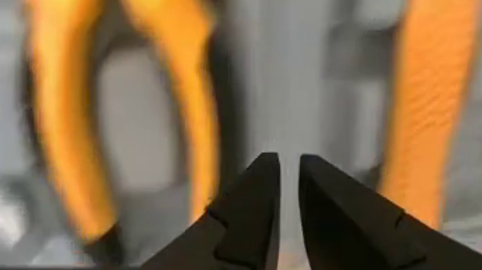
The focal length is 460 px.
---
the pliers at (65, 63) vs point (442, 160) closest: The pliers at (65, 63).
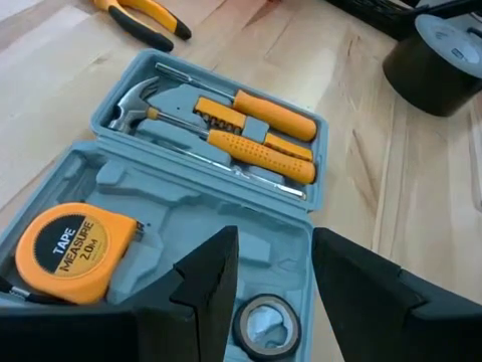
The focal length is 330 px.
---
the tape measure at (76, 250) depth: 20.0cm.
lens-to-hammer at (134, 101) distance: 28.4cm.
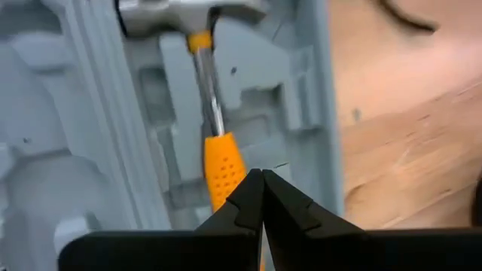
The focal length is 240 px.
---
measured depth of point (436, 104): 20.8cm.
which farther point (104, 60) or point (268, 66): Point (268, 66).
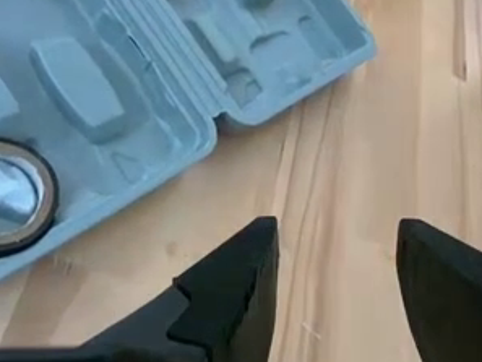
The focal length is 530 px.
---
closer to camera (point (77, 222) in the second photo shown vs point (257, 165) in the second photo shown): Point (77, 222) in the second photo shown.
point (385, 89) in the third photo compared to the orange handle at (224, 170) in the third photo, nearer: The orange handle at (224, 170) in the third photo.
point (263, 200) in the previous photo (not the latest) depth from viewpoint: 7.7cm.
